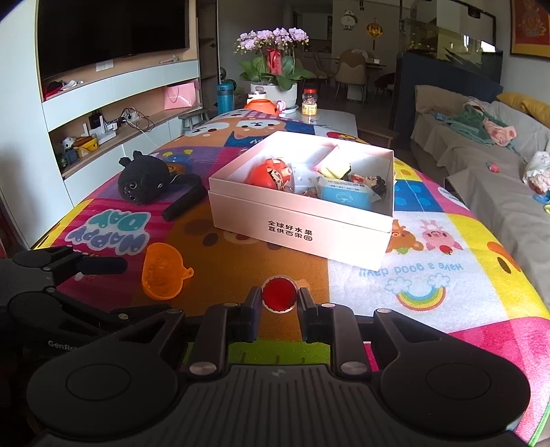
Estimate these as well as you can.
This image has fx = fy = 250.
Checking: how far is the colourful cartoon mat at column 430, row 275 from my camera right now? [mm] Approximately 235 mm.
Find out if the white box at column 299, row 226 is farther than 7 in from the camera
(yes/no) yes
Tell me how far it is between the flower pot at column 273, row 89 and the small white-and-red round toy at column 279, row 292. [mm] Just about 1246 mm.
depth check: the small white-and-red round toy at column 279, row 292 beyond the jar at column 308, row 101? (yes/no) no
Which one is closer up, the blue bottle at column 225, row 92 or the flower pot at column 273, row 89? Pretty sure it's the blue bottle.
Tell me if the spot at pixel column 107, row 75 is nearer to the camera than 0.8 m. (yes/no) no
